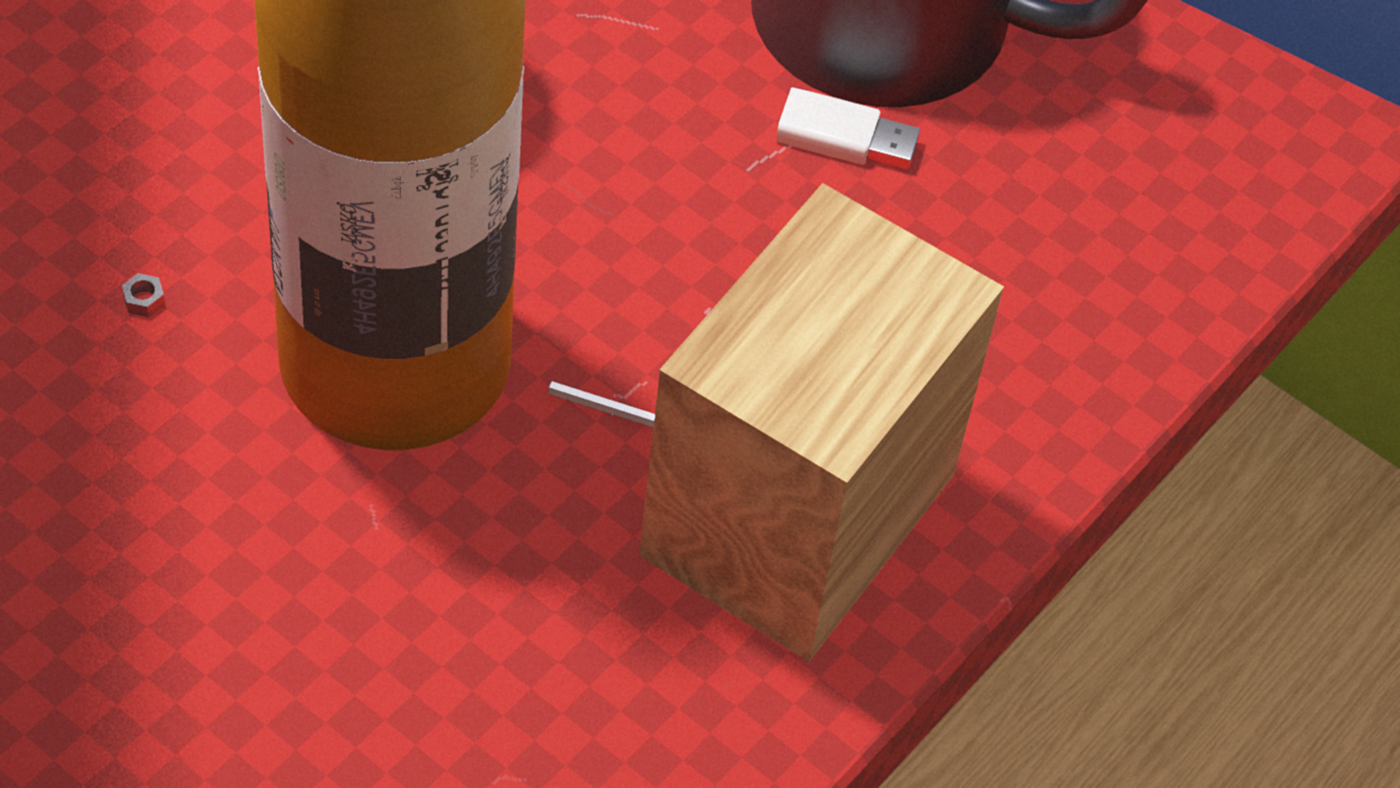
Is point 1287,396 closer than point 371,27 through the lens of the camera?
No

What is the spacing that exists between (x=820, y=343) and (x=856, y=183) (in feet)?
0.461

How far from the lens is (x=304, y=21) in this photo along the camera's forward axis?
0.646m

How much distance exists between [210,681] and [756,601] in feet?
0.436

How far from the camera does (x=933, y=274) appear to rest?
27.80 inches

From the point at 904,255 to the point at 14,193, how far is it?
0.249m

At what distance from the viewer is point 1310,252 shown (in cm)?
82.2

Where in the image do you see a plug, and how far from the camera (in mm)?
(845, 130), 824 mm

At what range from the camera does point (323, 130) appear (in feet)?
2.180

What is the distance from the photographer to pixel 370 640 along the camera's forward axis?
73.1 cm

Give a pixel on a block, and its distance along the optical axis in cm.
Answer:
[814, 419], 68.0 cm

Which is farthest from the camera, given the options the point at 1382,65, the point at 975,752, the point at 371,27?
the point at 975,752

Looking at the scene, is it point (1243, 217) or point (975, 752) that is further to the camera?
point (975, 752)

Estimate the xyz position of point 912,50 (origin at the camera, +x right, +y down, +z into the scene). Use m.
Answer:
(0.058, -0.094, 0.821)

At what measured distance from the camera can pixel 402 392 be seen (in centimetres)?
74.2

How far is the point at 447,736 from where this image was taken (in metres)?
0.717

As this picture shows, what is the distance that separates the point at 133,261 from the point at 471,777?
0.176 m

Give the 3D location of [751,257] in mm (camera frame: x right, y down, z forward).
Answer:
(14, -37, 807)

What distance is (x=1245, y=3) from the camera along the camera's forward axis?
2.819ft
